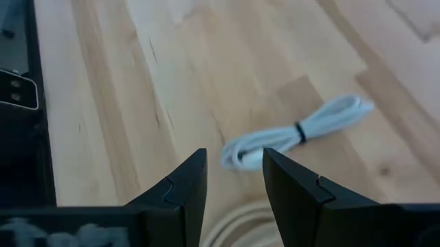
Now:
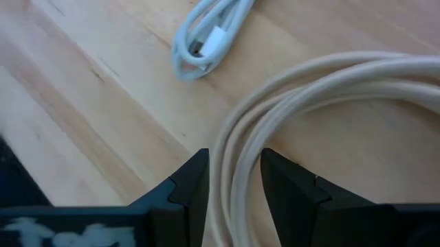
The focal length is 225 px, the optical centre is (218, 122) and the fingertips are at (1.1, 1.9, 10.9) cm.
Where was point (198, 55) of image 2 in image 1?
[240, 159]
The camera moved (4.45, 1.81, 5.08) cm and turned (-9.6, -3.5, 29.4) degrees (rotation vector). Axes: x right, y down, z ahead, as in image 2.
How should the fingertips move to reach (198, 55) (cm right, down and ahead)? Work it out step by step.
Same point in image 1: (240, 159)
Lens distortion: small
Without the rotation = (240, 159) rotated by (9.6, 3.5, -29.4) degrees = (259, 104)
Parallax in x = 259 - 198 = 61 px
Pixels from centre = 259 - 218 = 41 px
Depth = (focal length · move right - pixels from centre · move ahead) / parallax = (225 · 4.45 - 41 · 5.08) / 61 = (1001.25 - 208.28) / 61 = 792.97 / 61 = 13.0 cm
Right of the camera = (x - centre x) · depth / focal length = (198 - 218) · 13.0 / 225 = -1.2 cm
Down from the camera = (y - centre y) · depth / focal length = (55 - 122) · 13.0 / 225 = -3.9 cm
From the fingertips = (right, down, depth) - fingertips = (-1.2, -3.9, 13.0) - (1.1, 1.9, 10.9) = (-2.3, -5.8, 2.1) cm
Between the fingers? no
